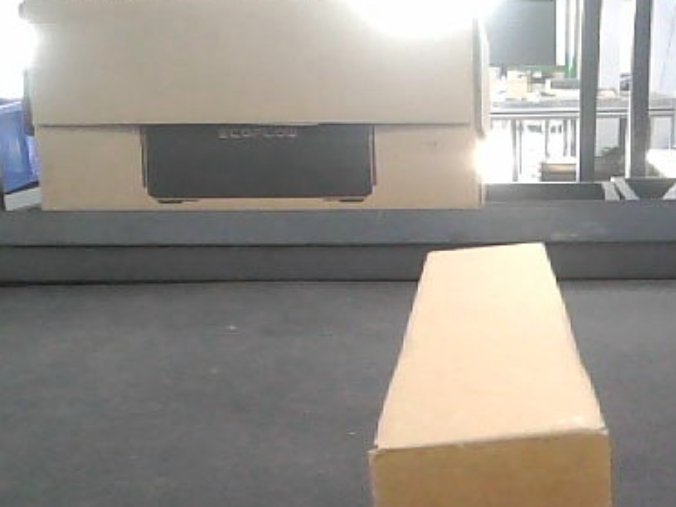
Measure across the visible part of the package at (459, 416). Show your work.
Actual size ≈ 5.1 cm
Endpoints: (378, 425), (598, 403)
Size in pixels = √((598 - 378)² + (425 - 403)²) = 221 px
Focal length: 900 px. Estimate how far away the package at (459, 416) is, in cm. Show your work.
Distance = focal length · actual size / size in pixels = 900 · 5.1 / 221 = 20.8 cm
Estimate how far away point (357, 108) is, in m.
0.932
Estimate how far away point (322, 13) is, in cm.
90.7
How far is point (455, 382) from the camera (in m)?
0.228
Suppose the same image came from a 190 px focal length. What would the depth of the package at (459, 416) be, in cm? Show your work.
Distance = focal length · actual size / size in pixels = 190 · 5.1 / 221 = 4.4 cm
